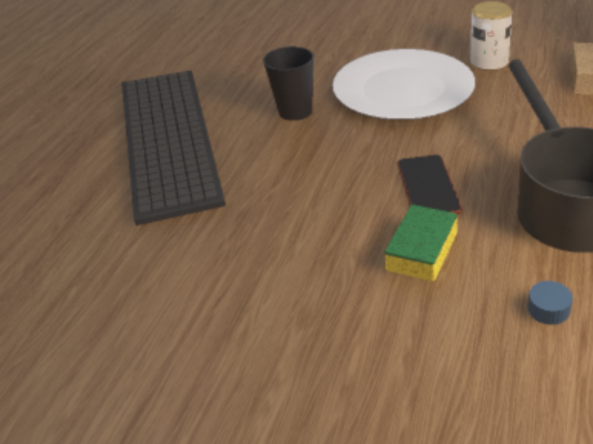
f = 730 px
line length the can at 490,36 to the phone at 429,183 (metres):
0.39
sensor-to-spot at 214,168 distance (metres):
1.17
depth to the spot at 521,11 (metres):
1.54
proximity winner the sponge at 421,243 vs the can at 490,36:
sponge
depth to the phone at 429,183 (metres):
1.09
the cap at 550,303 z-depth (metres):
0.85
